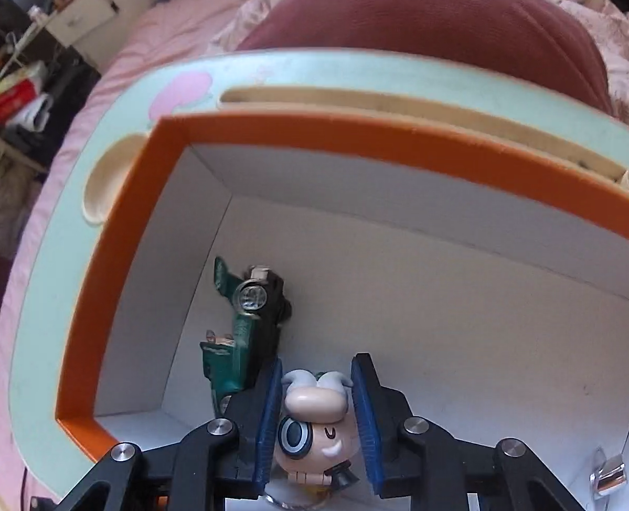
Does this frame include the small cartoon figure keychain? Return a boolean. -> True
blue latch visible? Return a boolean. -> False
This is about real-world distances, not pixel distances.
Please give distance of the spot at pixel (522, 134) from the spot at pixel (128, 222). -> 198 millimetres.
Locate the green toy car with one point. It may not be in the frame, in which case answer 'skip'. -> (245, 329)
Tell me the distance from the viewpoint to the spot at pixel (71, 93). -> 992 millimetres.
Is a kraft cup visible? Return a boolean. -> False
